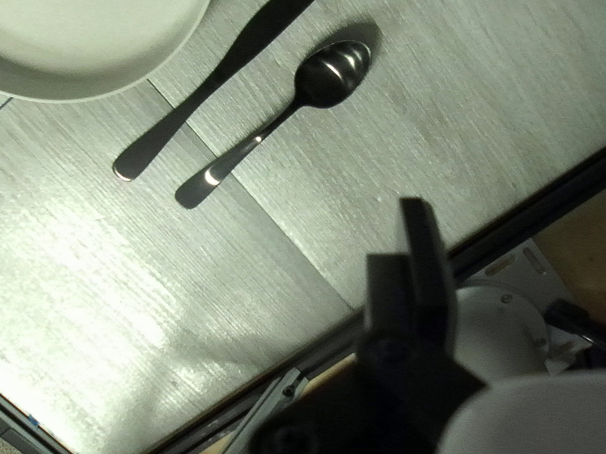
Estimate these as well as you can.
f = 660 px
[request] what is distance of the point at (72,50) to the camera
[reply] 49.6 cm.
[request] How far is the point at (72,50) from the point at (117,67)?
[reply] 3.5 cm.
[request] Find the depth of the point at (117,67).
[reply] 49.5 cm.
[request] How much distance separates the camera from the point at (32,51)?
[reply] 49.8 cm.
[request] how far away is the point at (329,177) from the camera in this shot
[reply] 53.0 cm.
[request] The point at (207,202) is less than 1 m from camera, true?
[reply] Yes.
